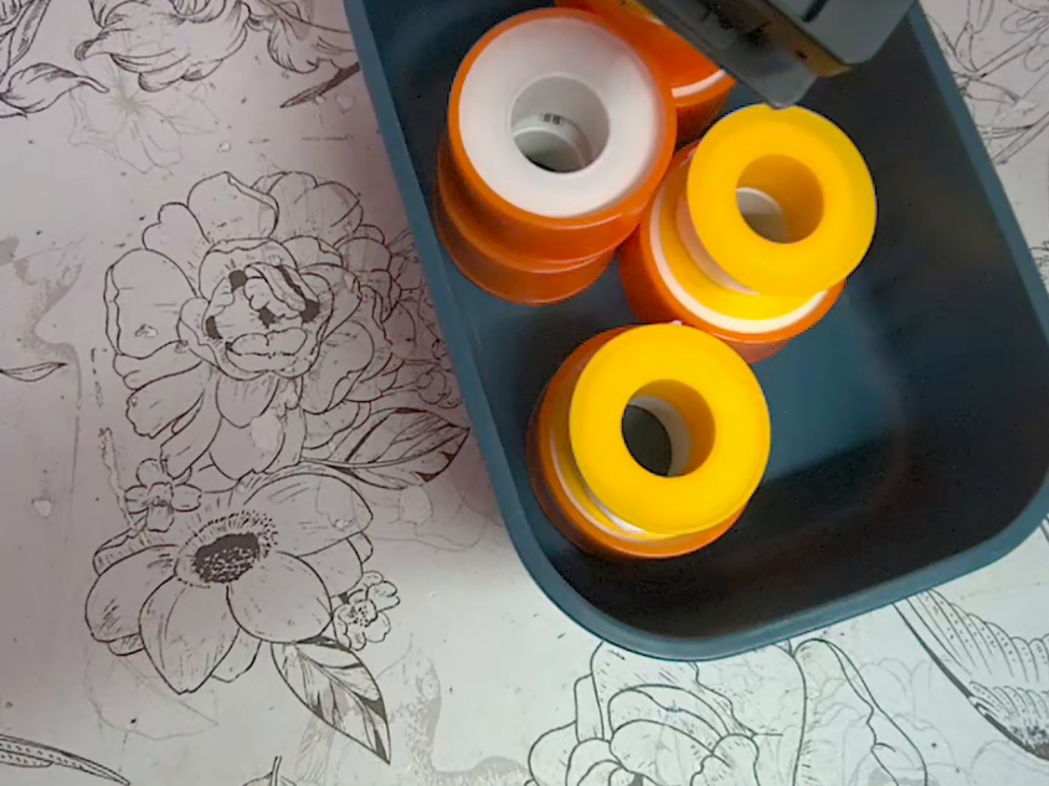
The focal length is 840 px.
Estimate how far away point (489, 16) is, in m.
0.323
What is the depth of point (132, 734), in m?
0.276
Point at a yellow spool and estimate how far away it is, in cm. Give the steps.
Position in the image: (778, 186)
Edge pixels: (685, 184), (874, 220)
Apparent size = √((874 − 685)² + (220 − 184)²) = 192 px
Actual size ≈ 5.9 cm
Distance = focal length × actual size ÷ apparent size = 840 × 5.9 ÷ 192 = 25.8 cm
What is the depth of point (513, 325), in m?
0.300
